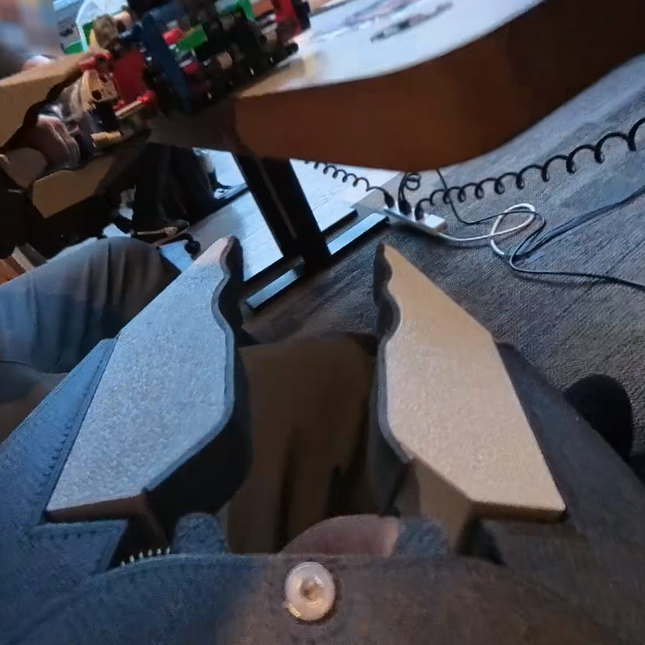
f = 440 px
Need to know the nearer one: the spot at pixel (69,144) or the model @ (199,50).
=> The model @ (199,50).
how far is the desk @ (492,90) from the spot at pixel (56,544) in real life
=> Around 136 mm.
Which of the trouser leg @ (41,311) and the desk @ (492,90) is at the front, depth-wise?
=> The desk.
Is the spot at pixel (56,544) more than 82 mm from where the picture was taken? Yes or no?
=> No.
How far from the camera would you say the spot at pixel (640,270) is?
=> Around 927 mm.
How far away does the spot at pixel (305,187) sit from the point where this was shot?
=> Around 1980 mm.
